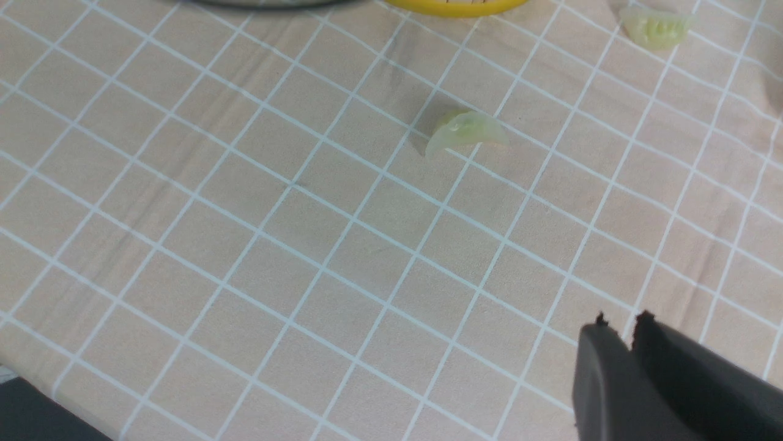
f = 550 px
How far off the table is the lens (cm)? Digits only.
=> 35.8
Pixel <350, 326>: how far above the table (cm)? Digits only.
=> 0.0
